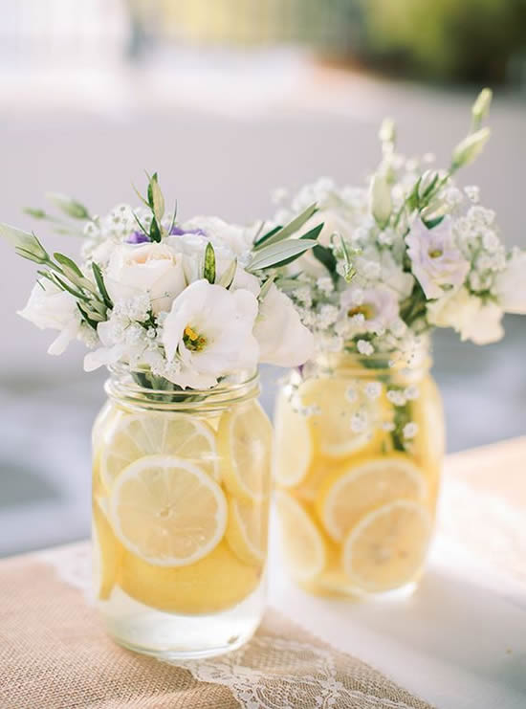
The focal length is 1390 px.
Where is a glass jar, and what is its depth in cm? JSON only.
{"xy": [182, 515], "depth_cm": 78.2}
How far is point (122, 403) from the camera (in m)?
0.796
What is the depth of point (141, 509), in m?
0.786
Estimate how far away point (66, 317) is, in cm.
76.1
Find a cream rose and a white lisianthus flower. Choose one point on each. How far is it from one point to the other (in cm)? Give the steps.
Cream rose: at (146, 274), depth ≈ 73.0 cm
White lisianthus flower: at (210, 334), depth ≈ 72.7 cm
Gap in the image plane ≈ 4.6 cm
Depth gap = 73.0 − 72.7 = 0.3 cm
Total distance = √(gap in the image plane² + depth gap²) = √(4.6² + 0.3²) = 4.6 cm
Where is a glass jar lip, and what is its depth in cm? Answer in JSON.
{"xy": [179, 397], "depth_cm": 78.3}
